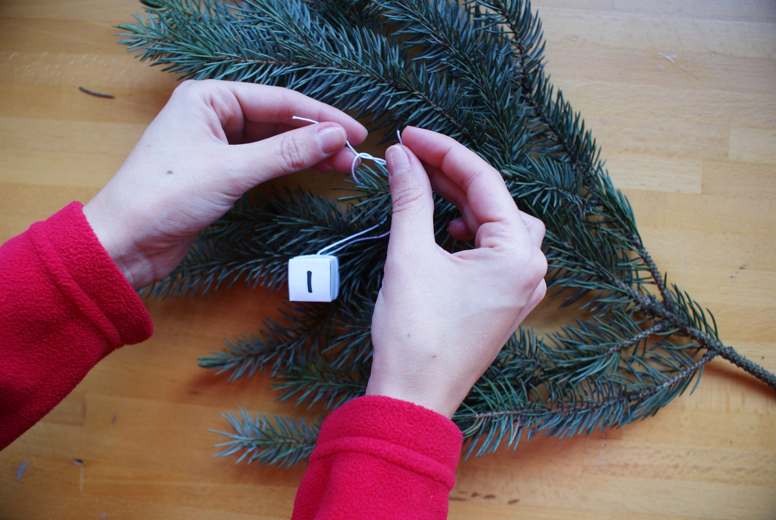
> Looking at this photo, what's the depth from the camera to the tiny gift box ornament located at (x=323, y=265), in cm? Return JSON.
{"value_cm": 32.7}
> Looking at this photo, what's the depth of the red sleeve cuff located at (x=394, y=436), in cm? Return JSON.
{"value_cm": 28.2}
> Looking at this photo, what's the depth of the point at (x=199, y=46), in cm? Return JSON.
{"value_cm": 35.5}
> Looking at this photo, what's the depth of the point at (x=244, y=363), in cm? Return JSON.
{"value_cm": 40.5}
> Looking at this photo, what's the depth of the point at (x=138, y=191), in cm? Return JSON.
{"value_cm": 34.1}
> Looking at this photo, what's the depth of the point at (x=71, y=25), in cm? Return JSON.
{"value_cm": 44.7}
